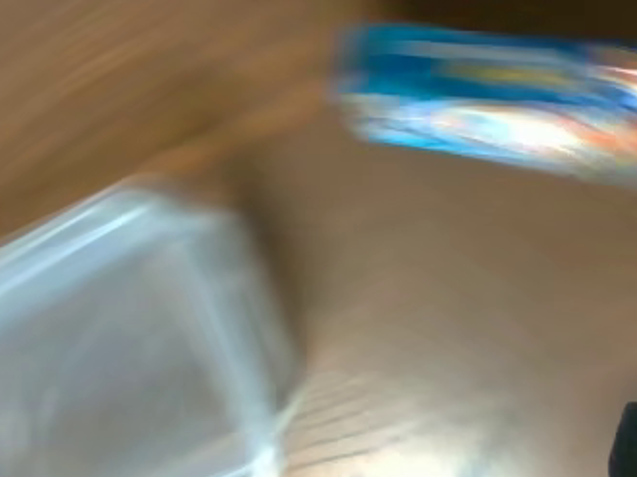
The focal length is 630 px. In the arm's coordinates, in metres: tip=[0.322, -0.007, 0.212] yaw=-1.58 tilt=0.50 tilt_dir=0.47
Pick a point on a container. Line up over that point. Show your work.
Container: pixel (103, 327)
Where the gripper would land: (413, 295)
Offset right in the image ≈ -0.172 m
Offset up in the image ≈ -0.024 m
Image right, in the arm's axes = (cos(yaw), sin(yaw)) = (cos(-1.58), sin(-1.58)) = (-0.009, -1.000)
Image up, in the arm's axes = (-sin(yaw), cos(yaw)) = (1.000, -0.009)
Move = offset right × image right + offset up × image up = -0.172 × (-0.009, -1.000) + (-0.024) × (1.000, -0.009) = (-0.022, 0.172) m
Target = tip + move = (0.322, -0.007) + (-0.022, 0.172) = (0.300, 0.165) m
Distance to move = √((-0.022)² + 0.172²) = 0.173 m
Lined up before moving (within 0.02 m)? 0.173 ≥ 0.02, so no
